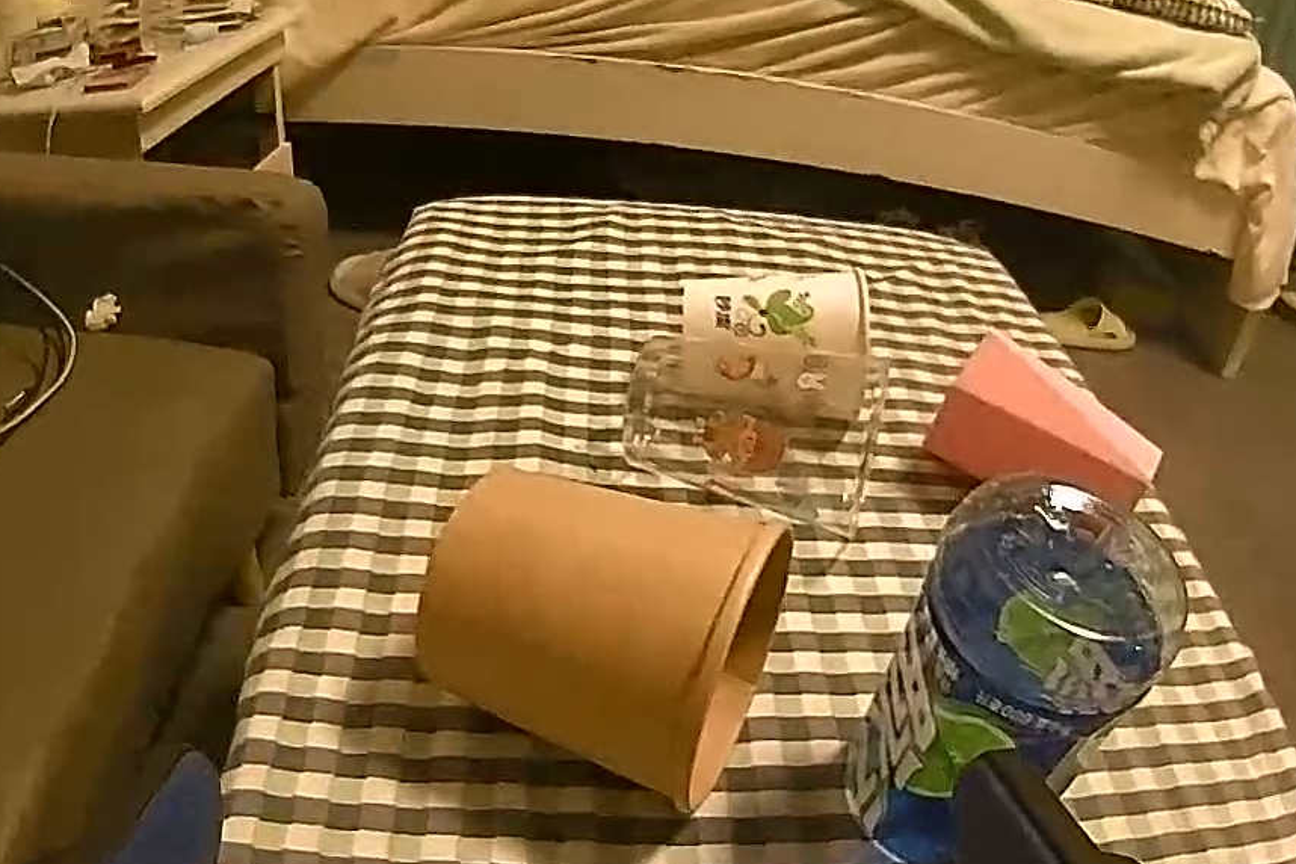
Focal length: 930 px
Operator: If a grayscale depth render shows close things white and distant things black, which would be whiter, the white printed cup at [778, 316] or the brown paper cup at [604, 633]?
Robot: the brown paper cup
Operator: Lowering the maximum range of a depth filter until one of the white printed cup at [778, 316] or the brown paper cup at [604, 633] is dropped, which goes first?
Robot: the white printed cup
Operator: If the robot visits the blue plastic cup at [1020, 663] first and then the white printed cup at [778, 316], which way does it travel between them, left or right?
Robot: left
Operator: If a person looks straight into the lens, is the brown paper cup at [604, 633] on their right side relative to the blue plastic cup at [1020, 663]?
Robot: yes
